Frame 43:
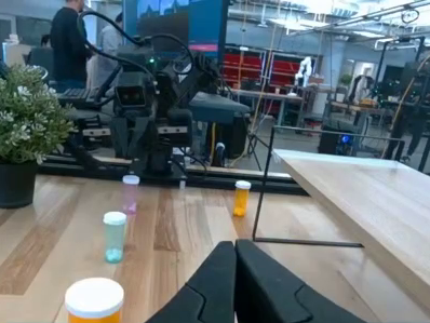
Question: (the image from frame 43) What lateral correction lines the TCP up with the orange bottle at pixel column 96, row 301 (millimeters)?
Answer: 92 mm left.

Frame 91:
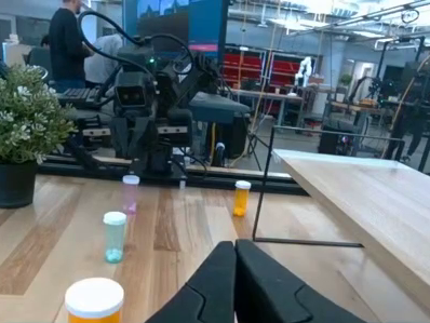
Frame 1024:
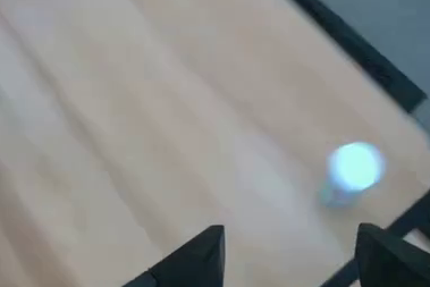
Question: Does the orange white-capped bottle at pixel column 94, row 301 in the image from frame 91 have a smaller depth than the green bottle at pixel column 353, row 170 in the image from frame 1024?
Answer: No.

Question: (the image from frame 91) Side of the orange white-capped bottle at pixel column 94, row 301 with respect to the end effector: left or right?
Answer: Left.

